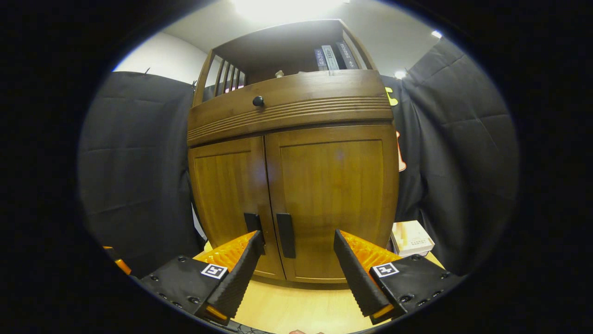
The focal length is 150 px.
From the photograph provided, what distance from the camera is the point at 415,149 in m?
0.787

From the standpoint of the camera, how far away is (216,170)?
0.351 m

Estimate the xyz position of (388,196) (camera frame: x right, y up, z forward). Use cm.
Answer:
(18.9, -6.1, 26.1)

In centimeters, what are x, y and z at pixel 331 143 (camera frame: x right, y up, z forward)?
(6.4, 5.9, 27.6)

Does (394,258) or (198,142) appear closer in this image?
(394,258)

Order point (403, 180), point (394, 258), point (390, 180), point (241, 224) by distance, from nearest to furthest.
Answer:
point (394, 258)
point (390, 180)
point (241, 224)
point (403, 180)

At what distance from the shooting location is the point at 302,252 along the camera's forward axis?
1.069ft

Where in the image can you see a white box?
(412, 238)

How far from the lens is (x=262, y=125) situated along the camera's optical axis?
300mm

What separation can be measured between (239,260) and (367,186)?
262 mm

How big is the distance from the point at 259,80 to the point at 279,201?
82.3cm

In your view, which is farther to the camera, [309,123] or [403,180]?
[403,180]

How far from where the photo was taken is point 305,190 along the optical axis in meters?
0.302

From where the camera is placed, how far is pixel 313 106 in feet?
0.883

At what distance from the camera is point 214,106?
329mm

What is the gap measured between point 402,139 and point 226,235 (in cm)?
120.0

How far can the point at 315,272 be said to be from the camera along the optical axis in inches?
12.95

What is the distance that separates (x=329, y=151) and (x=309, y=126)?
6.9cm
